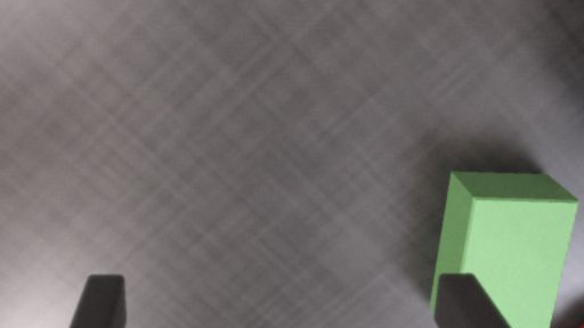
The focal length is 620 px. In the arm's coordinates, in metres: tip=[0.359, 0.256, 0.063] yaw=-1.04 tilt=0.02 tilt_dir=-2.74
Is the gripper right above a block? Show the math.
Block: pixel (509, 243)
Where the gripper would land: (252, 102)
Gap right in the picture ≈ 0.084 m
Gap up in the picture ≈ -0.042 m
Picture right, in the arm's axes = (cos(yaw), sin(yaw)) = (cos(-1.04), sin(-1.04)) = (0.506, -0.862)
Picture up, in the arm's axes = (-sin(yaw), cos(yaw)) = (0.862, 0.506)
Move = gap right × picture right + gap up × picture up = 0.084 × (0.506, -0.862) + (-0.042) × (0.862, 0.506) = (0.006, -0.094) m
New position = tip + move = (0.359, 0.256) + (0.006, -0.094) = (0.365, 0.162) m
Length of the move = √(0.006² + (-0.094)²) = 0.094 m
Lined up (within 0.02 m)? 0.094 ≥ 0.02, so no
